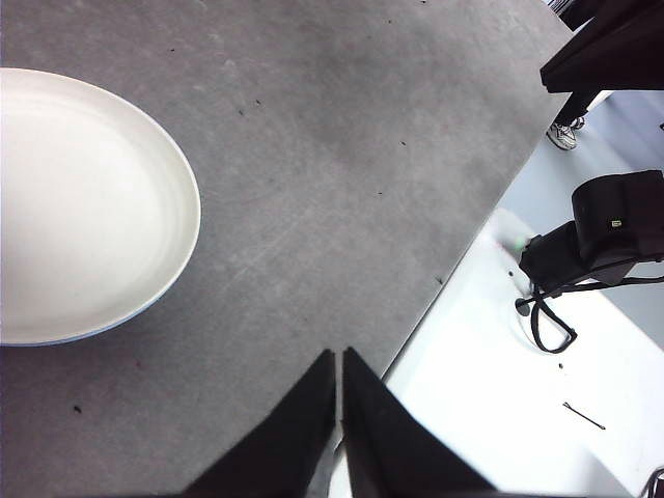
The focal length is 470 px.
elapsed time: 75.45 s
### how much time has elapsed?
75.45 s

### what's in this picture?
A round white plate sits on a dark grey mottled tabletop, with black gripper parts at the bottom edge and other black equipment off to the right.

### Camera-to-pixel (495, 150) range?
59.5 cm

